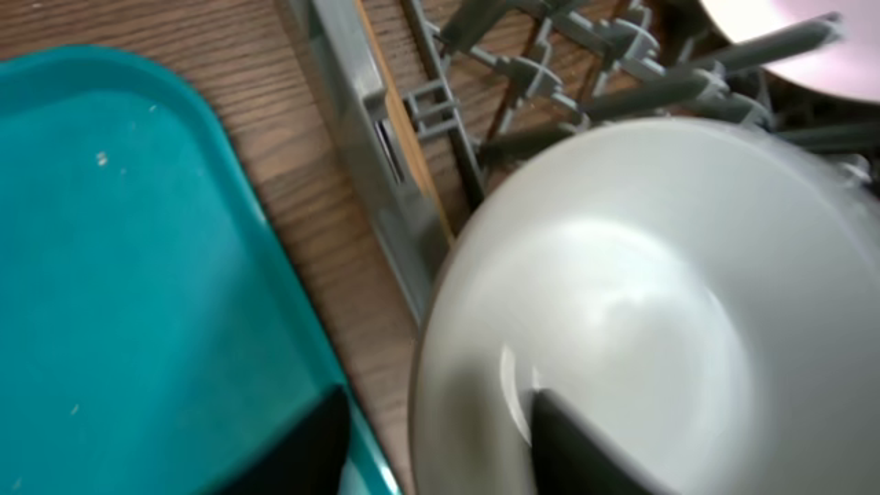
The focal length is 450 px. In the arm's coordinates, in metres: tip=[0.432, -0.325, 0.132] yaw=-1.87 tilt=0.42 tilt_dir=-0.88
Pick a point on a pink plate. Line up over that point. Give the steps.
Pink plate: at (839, 69)
Where the gripper would land: (432, 398)
Offset right in the picture ≈ 0.179 m
Offset up in the picture ≈ 0.098 m
Picture right, in the arm's axes = (cos(yaw), sin(yaw)) = (cos(-1.87), sin(-1.87)) = (-0.295, -0.956)
Picture up, in the arm's axes = (-sin(yaw), cos(yaw)) = (0.956, -0.295)
Move = offset right * picture right + offset up * picture up = 0.179 * (-0.295, -0.956) + 0.098 * (0.956, -0.295) = (0.041, -0.200) m
Goal = tip + move = (0.432, -0.325) + (0.041, -0.200) = (0.473, -0.525) m
Distance to move = sqrt(0.041^2 + (-0.200)^2) = 0.204 m
Lined up already (within 0.02 m)? 0.204 >= 0.02, so no
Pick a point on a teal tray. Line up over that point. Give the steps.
Teal tray: at (169, 362)
Where the gripper would land: (432, 398)
Offset right in the picture ≈ -0.096 m
Offset up in the picture ≈ -0.033 m (as if seen from straight overhead; perspective puts the point's pixel above the landing spot)
Picture right, in the arm's axes = (cos(yaw), sin(yaw)) = (cos(-1.87), sin(-1.87)) = (-0.295, -0.956)
Picture up, in the arm's axes = (-sin(yaw), cos(yaw)) = (0.956, -0.295)
Move = offset right * picture right + offset up * picture up = -0.096 * (-0.295, -0.956) + (-0.033) * (0.956, -0.295) = (-0.003, 0.102) m
Goal = tip + move = (0.432, -0.325) + (-0.003, 0.102) = (0.429, -0.223) m
Distance to move = sqrt((-0.003)^2 + 0.102^2) = 0.102 m
Lined up already (within 0.02 m)? 0.102 >= 0.02, so no
